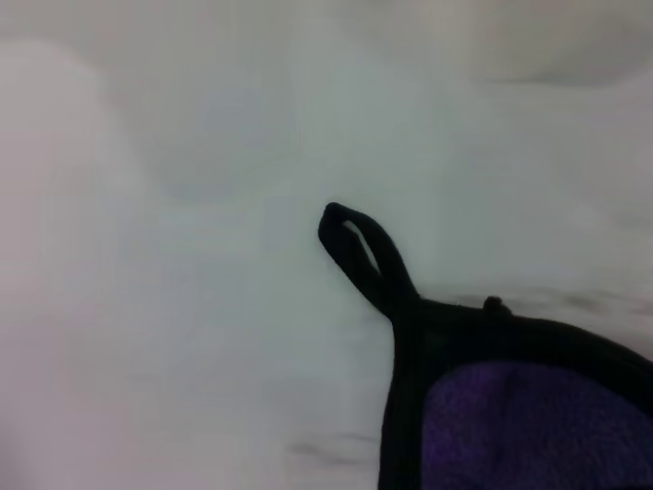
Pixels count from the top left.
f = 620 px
> distance from camera to the strap near (358, 249)? Tell me briefly.
In this image, the depth of the strap near (358, 249) is roughly 10.7 inches.
> Looking at this photo, what's the depth of point (9, 99)? Tell me briefly.
From the viewpoint of this photo, point (9, 99) is 12.2 inches away.
> Out of point (544, 132) and point (138, 391), which is closer in? Tell me briefly.
Checking point (544, 132) against point (138, 391), the one with less depth is point (544, 132).
> What's the camera's distance to point (342, 137)? Tell me briefly.
The distance from the camera to point (342, 137) is 10.7 inches.
> How far from point (43, 58) is the strap near (358, 249)? Tell me briefly.
The real-world distance between the strap near (358, 249) and point (43, 58) is approximately 7.1 inches.
> Is point (43, 58) less than 5 inches from the camera? (Y/N)
N
> Is the gap between the camera and point (136, 192) smaller than 8.8 inches? (Y/N)
N
